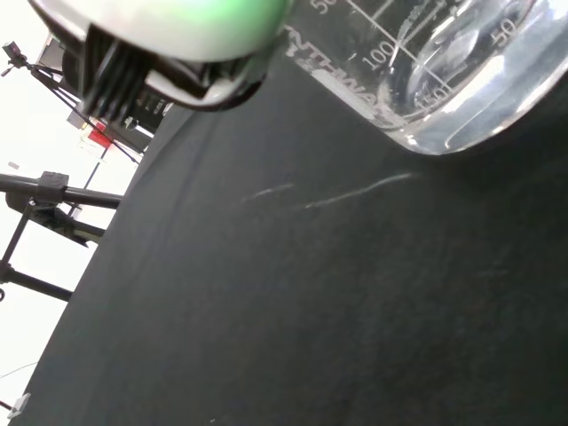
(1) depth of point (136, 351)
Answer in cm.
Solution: 29.5
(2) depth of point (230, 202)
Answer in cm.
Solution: 29.4
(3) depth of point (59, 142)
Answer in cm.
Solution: 457.4
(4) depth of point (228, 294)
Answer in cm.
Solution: 23.0
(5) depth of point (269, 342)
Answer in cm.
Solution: 18.0
